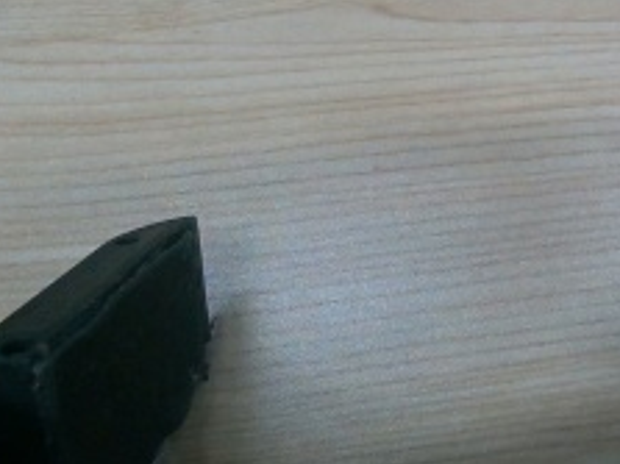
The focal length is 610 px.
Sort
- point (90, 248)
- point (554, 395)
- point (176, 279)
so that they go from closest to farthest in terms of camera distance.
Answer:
point (176, 279)
point (554, 395)
point (90, 248)

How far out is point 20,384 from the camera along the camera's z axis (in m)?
0.067

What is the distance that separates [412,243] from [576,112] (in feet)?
0.160

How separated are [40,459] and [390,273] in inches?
2.92

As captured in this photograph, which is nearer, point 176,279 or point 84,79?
point 176,279

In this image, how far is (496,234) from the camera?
125 mm

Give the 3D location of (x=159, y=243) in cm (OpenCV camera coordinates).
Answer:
(-2.0, 0.2, 8.8)

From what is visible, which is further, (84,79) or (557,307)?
(84,79)

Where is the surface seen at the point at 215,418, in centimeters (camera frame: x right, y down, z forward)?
(-1.8, 3.7, 12.5)

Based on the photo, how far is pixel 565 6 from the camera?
0.138m

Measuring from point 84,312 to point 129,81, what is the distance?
88 millimetres

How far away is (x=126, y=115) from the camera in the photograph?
0.478ft

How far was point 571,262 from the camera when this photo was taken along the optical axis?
0.121 m

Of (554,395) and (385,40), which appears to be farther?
(385,40)

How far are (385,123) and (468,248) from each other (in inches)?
1.35

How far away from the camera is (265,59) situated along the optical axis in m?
0.145

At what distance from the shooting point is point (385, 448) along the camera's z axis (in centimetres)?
11.8

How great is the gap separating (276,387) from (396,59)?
7.8cm

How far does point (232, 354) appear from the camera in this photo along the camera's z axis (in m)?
0.128

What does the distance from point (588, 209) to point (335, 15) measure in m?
0.075

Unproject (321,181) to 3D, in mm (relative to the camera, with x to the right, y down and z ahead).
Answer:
(3, -11, 134)

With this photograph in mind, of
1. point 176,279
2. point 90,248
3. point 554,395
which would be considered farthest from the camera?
point 90,248

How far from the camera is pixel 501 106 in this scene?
0.132m
